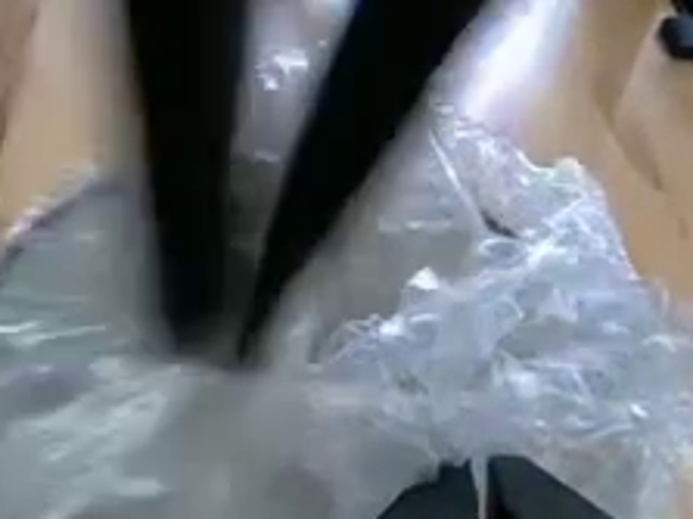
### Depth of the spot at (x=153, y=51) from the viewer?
8.3 centimetres

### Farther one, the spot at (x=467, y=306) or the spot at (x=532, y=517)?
the spot at (x=467, y=306)

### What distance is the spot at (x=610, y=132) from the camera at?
40.3 centimetres

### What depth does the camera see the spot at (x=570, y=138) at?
39.2 centimetres

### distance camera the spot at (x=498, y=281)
13.2 centimetres

